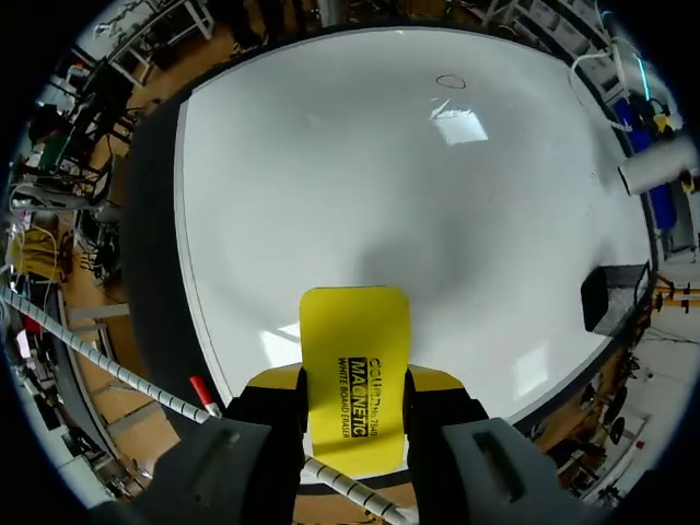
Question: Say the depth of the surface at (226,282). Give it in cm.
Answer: 20.0 cm

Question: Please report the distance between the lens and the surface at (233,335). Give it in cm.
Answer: 19.8 cm

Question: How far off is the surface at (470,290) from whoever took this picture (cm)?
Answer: 19.4 cm

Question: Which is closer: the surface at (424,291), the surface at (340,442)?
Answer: the surface at (340,442)

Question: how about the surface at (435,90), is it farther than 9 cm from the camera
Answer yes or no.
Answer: yes

